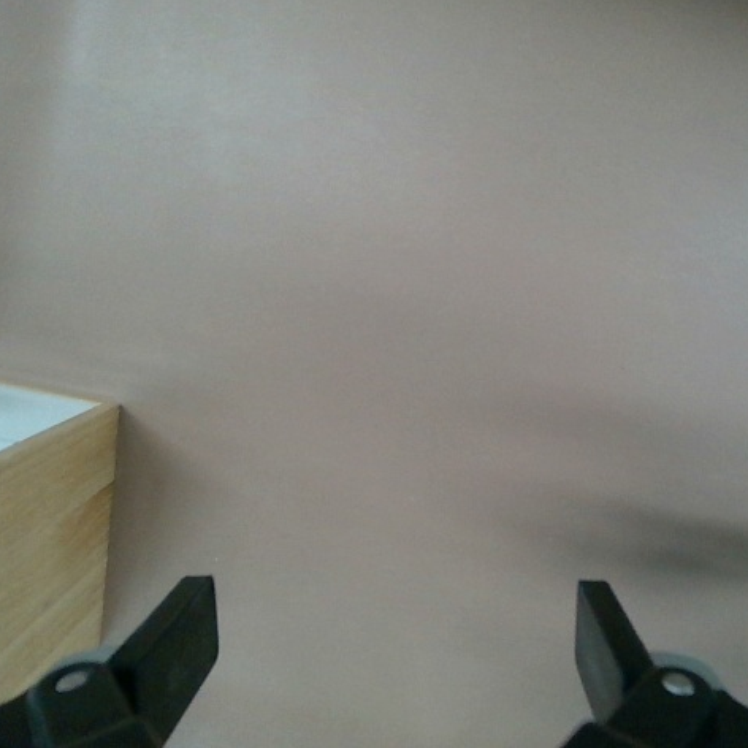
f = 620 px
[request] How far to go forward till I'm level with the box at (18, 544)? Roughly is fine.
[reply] About 27 cm
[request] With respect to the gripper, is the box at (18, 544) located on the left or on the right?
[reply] Left
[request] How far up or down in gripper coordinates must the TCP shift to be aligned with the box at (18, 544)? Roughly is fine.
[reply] Down 10 cm
